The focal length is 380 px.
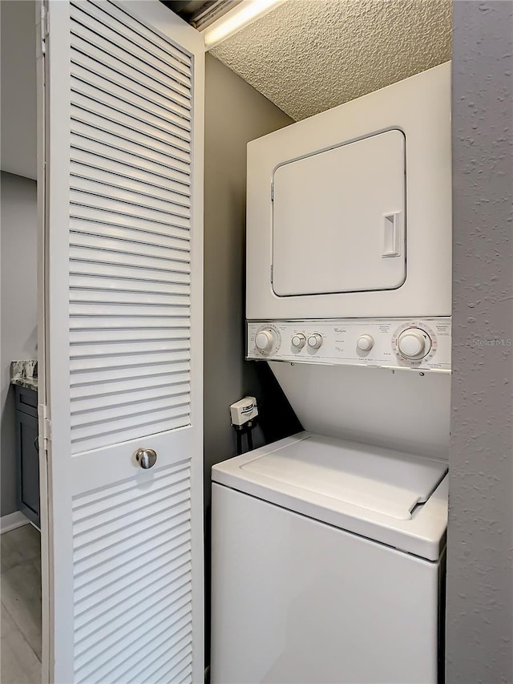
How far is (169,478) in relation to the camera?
1458mm

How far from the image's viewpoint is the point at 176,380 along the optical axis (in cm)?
148

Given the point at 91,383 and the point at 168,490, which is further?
the point at 168,490

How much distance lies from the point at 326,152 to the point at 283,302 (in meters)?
0.61

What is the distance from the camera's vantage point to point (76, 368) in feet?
3.85

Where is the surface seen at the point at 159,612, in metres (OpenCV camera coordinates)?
(-0.36, 1.02, 1.42)

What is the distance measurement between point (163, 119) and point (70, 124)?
1.28ft

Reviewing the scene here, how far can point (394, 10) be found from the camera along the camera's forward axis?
1459mm

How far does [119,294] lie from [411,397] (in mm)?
1161

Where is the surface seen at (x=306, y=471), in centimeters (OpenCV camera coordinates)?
(20, 52, 151)

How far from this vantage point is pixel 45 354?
1126 mm

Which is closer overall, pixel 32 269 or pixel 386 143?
pixel 386 143

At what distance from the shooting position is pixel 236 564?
4.86 ft

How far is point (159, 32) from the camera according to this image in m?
1.36

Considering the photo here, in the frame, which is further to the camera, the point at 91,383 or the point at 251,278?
the point at 251,278

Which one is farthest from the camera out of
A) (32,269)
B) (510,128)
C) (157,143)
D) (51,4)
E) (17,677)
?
(32,269)

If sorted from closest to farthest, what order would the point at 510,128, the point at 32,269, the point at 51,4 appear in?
the point at 510,128
the point at 51,4
the point at 32,269

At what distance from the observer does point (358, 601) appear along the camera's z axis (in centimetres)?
114

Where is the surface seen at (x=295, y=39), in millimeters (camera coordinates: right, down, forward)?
(166, -1293, 1615)

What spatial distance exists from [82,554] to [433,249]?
1.48m

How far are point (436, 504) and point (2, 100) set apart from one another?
279 centimetres

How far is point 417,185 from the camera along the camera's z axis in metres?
1.25

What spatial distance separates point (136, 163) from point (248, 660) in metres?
1.88
